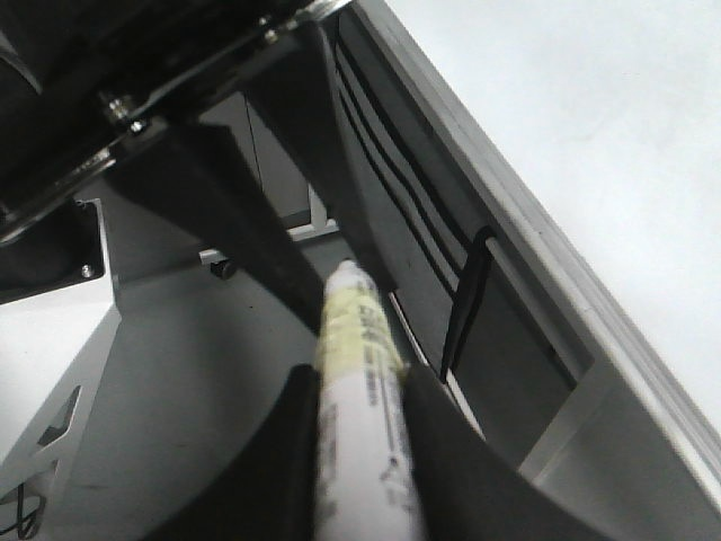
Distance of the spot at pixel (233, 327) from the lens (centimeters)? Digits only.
129.1
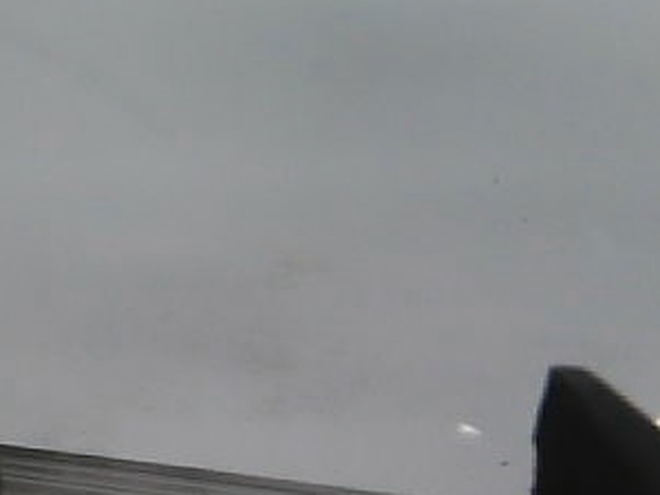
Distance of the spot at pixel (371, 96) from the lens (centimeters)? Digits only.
29.5
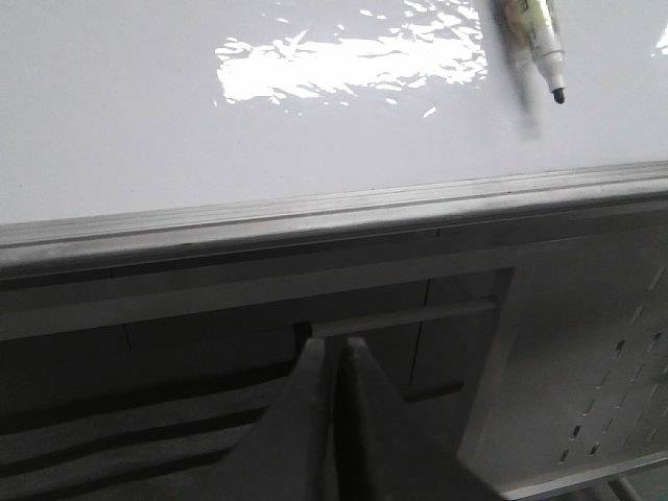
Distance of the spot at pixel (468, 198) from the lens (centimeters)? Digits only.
26.3
